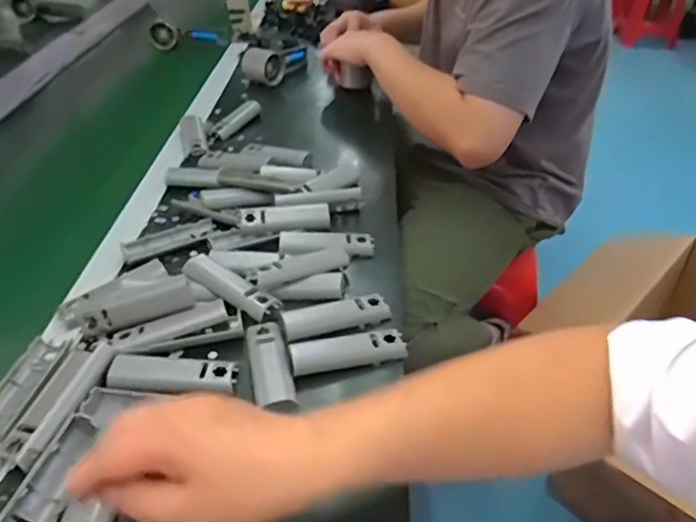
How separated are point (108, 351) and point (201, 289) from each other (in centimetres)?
10.0

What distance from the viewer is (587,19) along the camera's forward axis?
2.906 ft

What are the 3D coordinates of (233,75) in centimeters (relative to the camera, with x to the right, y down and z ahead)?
(-21.6, -35.2, 108.6)

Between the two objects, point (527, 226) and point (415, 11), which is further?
point (415, 11)

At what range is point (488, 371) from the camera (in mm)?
372

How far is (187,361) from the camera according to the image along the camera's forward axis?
1.655 ft

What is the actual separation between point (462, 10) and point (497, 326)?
67.3 cm

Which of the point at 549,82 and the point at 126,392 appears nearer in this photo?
the point at 126,392

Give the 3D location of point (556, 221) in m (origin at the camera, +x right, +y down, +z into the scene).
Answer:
(0.387, -0.073, 1.031)

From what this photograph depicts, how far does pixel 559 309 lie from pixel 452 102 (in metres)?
0.500

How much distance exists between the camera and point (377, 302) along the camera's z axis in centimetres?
56.5

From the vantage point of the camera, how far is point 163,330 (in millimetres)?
528

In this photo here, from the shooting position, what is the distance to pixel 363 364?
1.674 ft

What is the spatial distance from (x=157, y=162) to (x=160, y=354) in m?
0.407

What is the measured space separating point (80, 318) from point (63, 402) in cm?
9.3

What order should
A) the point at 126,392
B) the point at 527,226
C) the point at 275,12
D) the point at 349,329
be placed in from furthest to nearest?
the point at 275,12 > the point at 527,226 > the point at 349,329 > the point at 126,392

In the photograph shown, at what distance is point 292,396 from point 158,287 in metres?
0.174

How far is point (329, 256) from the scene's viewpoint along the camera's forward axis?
611mm

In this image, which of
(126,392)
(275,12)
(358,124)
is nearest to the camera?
(126,392)

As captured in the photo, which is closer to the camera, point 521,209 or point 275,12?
point 521,209

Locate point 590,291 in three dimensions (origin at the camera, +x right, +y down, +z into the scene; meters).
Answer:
(0.459, 0.057, 1.046)

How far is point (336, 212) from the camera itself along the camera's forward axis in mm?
719

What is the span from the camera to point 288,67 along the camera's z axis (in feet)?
3.759
